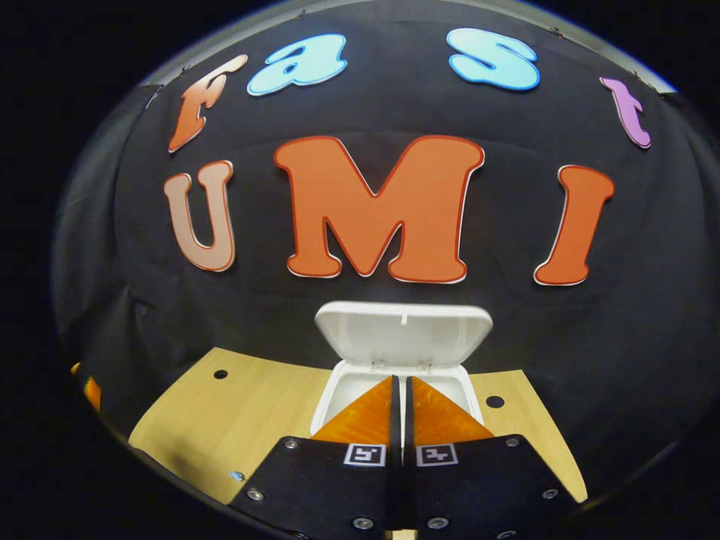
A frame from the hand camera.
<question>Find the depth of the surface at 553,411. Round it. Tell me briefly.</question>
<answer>From where the picture was taken, the surface at 553,411 is about 18 in away.</answer>
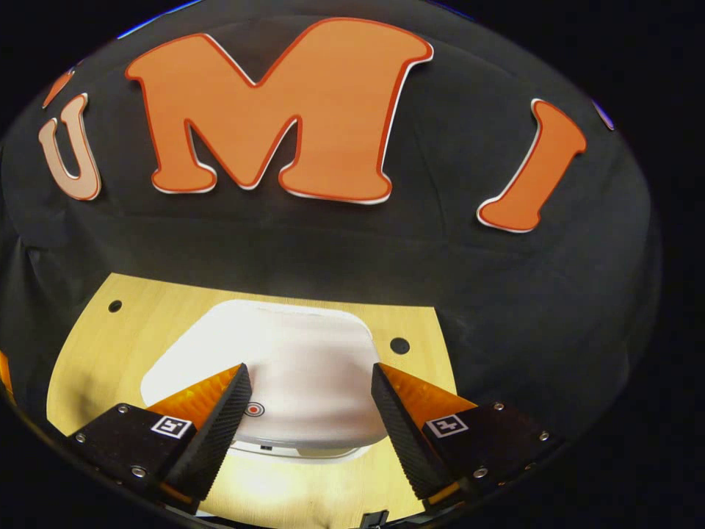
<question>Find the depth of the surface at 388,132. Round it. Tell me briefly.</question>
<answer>From where the picture was taken, the surface at 388,132 is about 9 in away.</answer>
